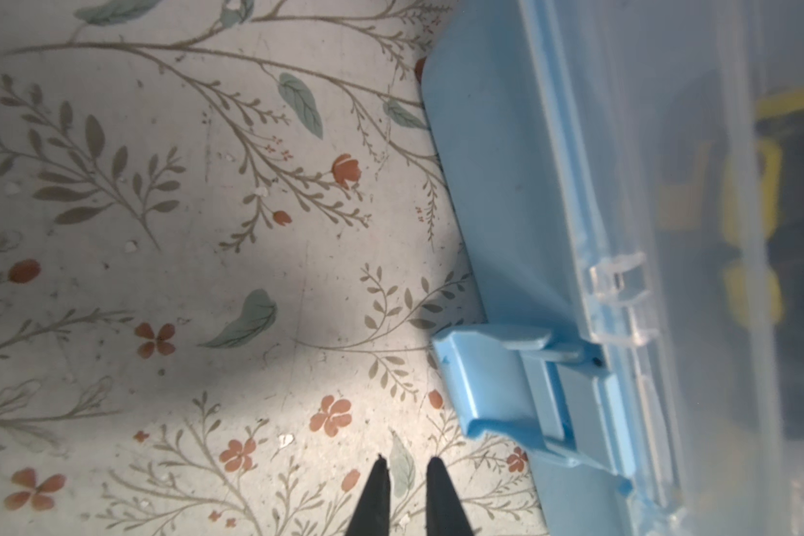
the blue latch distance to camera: 11.4 centimetres
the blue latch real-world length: 7.1 centimetres
